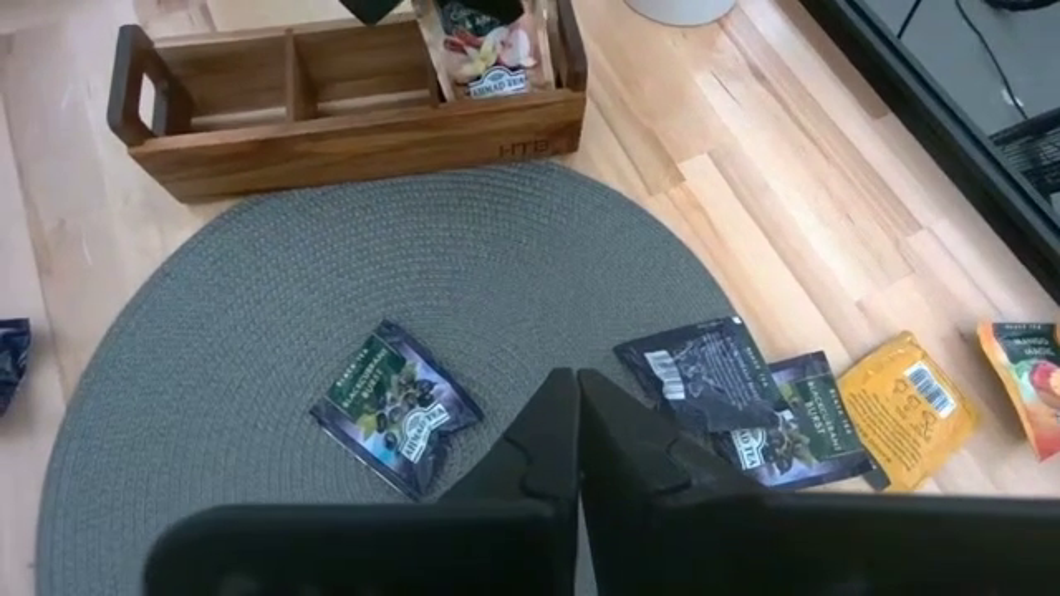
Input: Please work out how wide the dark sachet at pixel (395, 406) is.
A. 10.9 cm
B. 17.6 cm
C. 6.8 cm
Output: C. 6.8 cm
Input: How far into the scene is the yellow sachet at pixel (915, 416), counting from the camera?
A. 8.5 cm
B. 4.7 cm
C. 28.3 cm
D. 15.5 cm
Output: C. 28.3 cm
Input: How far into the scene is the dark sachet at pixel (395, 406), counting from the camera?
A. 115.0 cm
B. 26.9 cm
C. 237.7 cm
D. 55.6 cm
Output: B. 26.9 cm
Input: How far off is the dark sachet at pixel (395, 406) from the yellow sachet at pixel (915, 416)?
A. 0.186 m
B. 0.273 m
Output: B. 0.273 m
